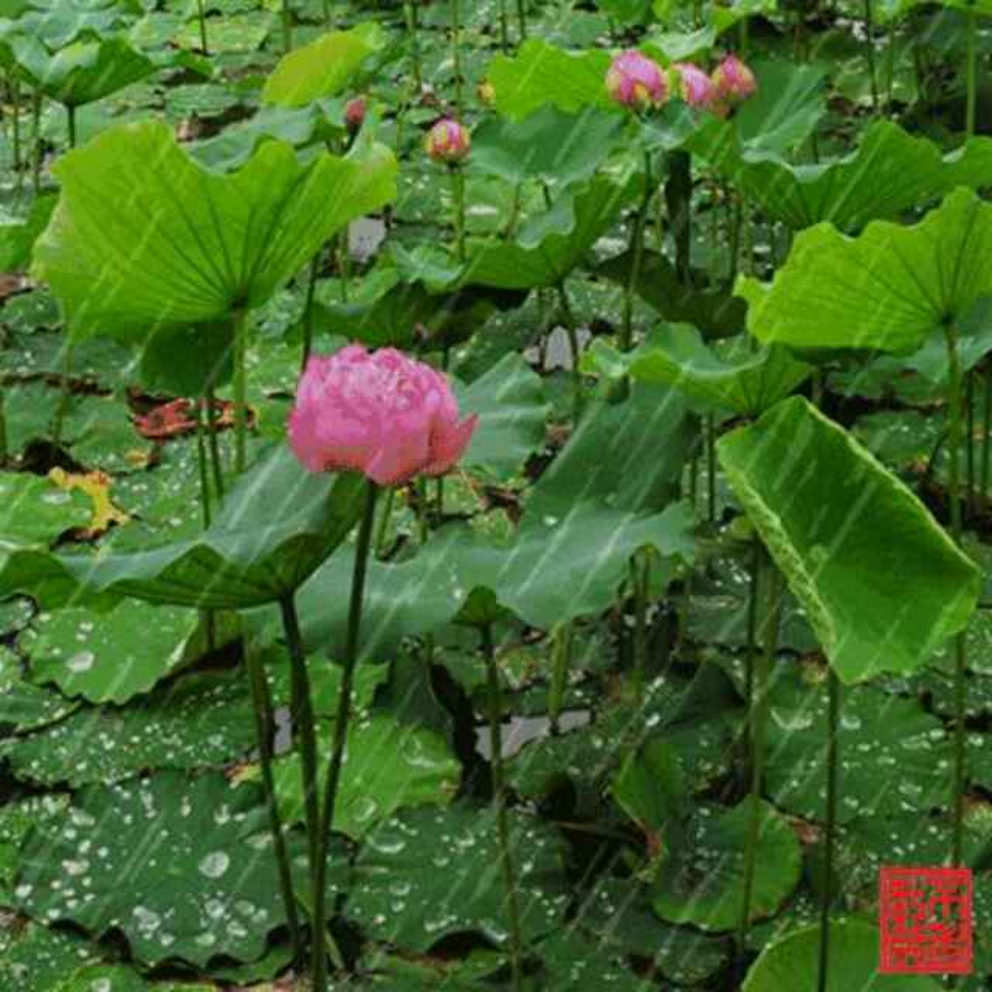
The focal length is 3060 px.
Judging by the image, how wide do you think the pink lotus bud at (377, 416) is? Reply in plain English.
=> Looks like 0.17 m.
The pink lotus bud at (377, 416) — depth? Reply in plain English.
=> The camera is 2.83 m from the pink lotus bud at (377, 416).
